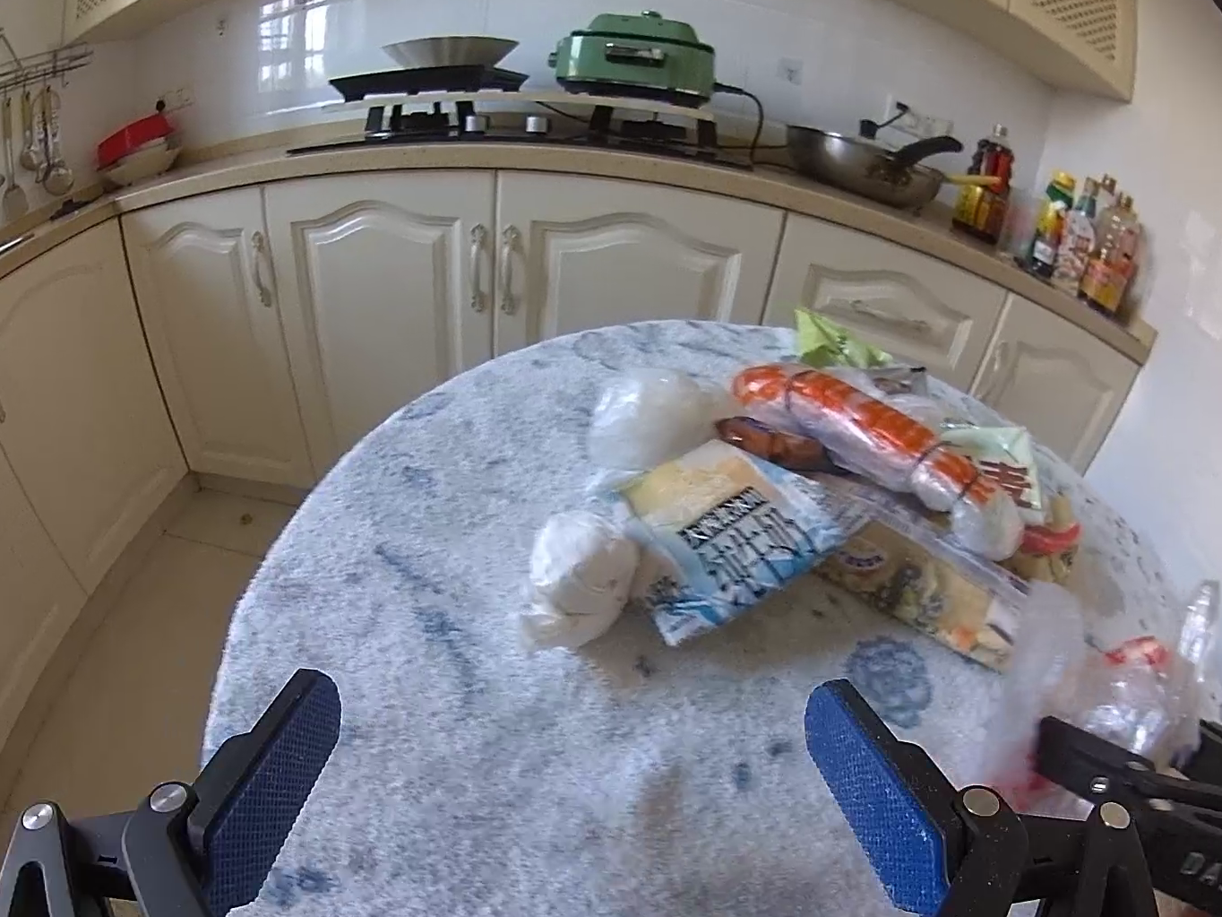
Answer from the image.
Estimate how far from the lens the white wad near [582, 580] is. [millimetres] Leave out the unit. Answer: 188
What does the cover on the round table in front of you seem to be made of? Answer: It seems to be made of soft, fuzzy fabric.
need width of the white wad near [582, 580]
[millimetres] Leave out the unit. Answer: 38
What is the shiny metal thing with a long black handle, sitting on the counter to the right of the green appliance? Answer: Pan
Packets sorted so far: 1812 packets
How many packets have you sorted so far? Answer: 1812 packets
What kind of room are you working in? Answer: I am in a kitchen.
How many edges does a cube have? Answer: Twelve edges
